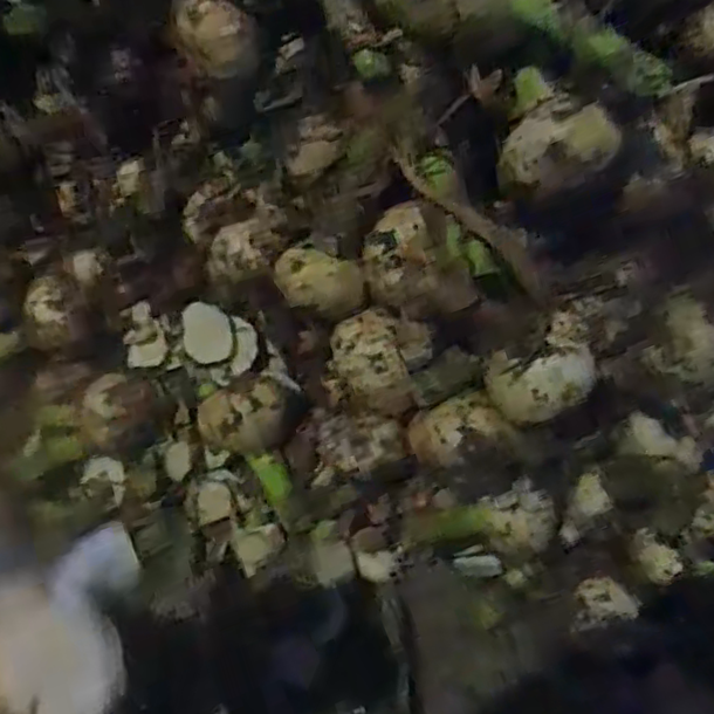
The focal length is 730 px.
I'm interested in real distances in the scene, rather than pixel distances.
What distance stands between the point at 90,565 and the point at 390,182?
0.730 ft

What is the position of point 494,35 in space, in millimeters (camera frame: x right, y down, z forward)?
(59, -138, 314)

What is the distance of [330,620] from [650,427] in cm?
22.1

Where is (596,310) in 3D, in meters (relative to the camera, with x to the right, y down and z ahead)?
(0.122, -0.023, 0.371)

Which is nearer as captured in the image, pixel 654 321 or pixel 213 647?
pixel 654 321

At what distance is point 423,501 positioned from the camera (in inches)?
16.25

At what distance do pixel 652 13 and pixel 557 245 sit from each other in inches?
5.09

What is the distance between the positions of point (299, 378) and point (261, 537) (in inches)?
4.08

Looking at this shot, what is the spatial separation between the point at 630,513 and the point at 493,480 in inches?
3.30

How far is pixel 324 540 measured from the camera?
456 millimetres

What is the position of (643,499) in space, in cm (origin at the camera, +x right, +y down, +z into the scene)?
(16.2, 8.0, 41.3)

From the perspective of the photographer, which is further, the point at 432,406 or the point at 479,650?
the point at 479,650

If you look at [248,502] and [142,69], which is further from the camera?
[248,502]

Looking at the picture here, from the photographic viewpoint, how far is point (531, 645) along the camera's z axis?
17.29 inches

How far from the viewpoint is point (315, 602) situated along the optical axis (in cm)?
45.3

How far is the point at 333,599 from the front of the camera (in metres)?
0.452

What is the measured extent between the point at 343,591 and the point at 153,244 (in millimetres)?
254

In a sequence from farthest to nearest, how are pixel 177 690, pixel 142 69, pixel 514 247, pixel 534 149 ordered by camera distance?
pixel 177 690 → pixel 142 69 → pixel 514 247 → pixel 534 149

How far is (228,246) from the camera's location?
40.4 centimetres

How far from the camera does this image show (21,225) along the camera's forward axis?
0.482 m

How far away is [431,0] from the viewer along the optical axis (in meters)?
0.313

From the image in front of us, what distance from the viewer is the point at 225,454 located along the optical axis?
0.472 m

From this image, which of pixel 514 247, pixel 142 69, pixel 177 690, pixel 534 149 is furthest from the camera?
pixel 177 690
